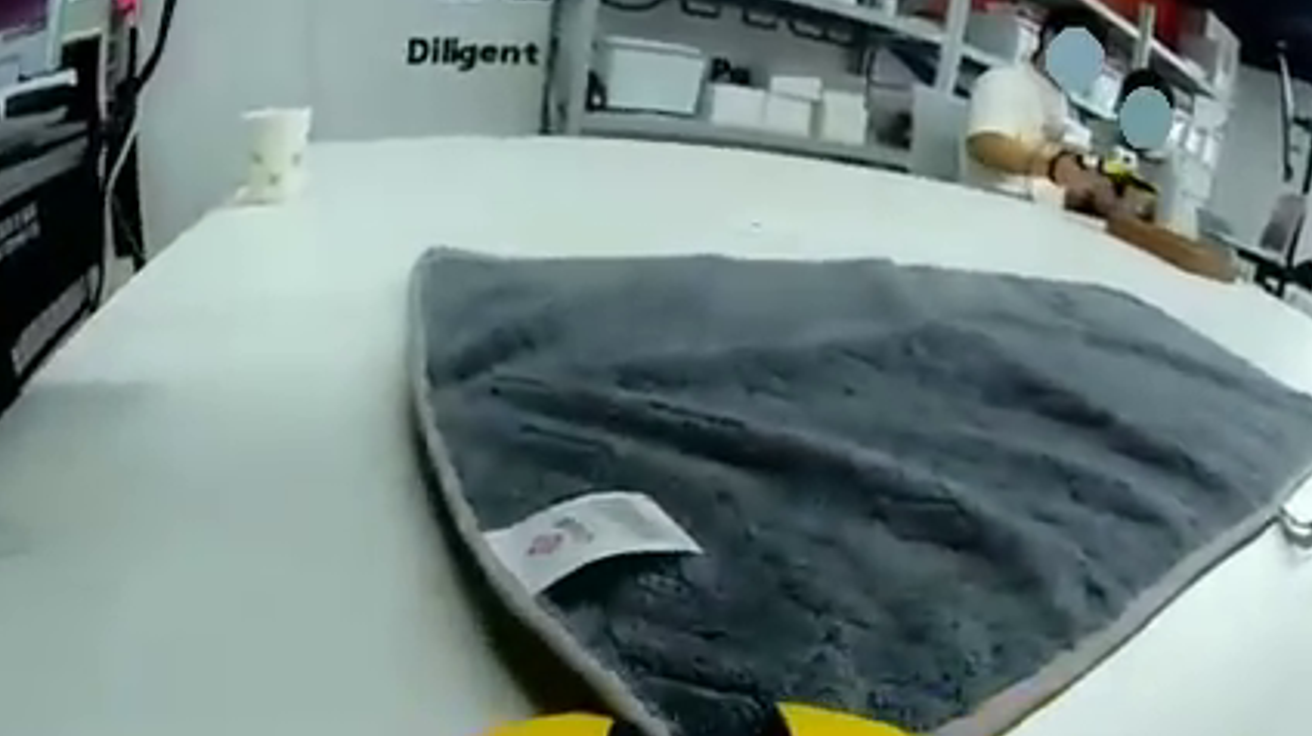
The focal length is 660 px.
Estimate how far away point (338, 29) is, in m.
1.919
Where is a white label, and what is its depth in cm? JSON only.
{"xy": [589, 539], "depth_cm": 16.5}
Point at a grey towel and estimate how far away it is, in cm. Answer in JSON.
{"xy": [892, 456], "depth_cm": 22.5}
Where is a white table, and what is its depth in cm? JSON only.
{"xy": [211, 579], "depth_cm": 14.0}
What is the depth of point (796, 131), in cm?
254.0
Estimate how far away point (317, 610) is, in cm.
14.1
